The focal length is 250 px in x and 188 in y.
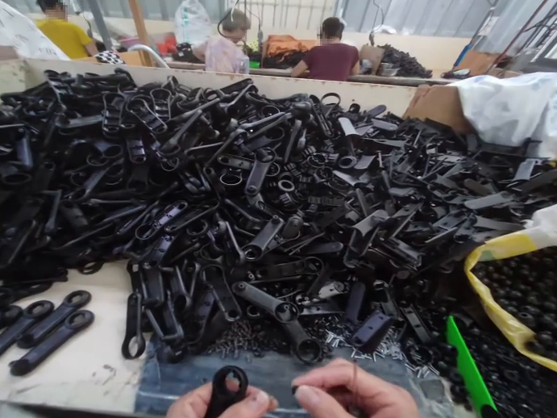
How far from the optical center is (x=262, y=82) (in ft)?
1.611

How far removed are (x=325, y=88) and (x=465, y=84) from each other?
272mm

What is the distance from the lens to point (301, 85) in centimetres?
49.5

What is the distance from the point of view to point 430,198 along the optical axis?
429mm

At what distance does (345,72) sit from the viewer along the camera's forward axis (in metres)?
1.998

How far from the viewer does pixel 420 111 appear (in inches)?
21.36

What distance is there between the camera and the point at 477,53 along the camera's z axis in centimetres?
240.2

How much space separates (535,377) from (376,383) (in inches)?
9.32

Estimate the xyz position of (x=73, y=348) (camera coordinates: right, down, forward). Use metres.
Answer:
(-0.253, 0.227, 0.283)

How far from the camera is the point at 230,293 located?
0.316m

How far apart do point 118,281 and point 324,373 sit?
0.335 m

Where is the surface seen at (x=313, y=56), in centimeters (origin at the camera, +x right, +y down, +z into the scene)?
(23.7, -145.9, 192.2)

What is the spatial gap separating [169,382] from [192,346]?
49mm

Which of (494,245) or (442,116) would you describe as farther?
(442,116)

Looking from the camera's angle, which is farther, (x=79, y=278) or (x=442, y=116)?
(x=442, y=116)

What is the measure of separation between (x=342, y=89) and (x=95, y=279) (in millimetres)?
614

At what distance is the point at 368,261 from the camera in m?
0.361

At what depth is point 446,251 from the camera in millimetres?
359

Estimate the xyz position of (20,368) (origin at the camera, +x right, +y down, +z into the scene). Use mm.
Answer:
(-286, 233, 249)

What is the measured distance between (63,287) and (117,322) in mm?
121

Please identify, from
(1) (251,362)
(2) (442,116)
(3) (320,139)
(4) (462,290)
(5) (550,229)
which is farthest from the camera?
(2) (442,116)

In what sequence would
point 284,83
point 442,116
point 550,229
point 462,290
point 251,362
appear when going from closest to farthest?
point 251,362 < point 550,229 < point 462,290 < point 284,83 < point 442,116
